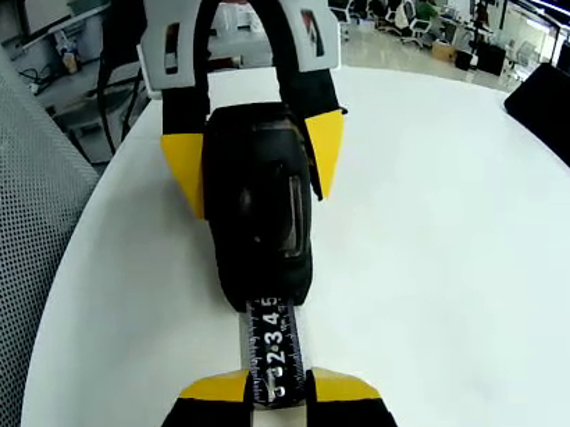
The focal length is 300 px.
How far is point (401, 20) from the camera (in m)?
3.454
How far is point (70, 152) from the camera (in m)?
0.217
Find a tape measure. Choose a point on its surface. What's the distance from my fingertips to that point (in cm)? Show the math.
Where the fingertips would meet: pixel (280, 367), depth ≈ 12.5 cm
Tape measure: pixel (274, 347), depth ≈ 12.4 cm
Ahead = object depth - fingertip depth = 12.4 - 12.5 = -0.1 cm
Right of the fingertips ≈ -0.3 cm
Down from the fingertips ≈ -1.1 cm
Straight-line distance = √(ahead² + right² + down²) = √((-0.1)² + (-0.3)² + (-1.1)²) = 1.1 cm
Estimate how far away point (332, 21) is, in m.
0.118
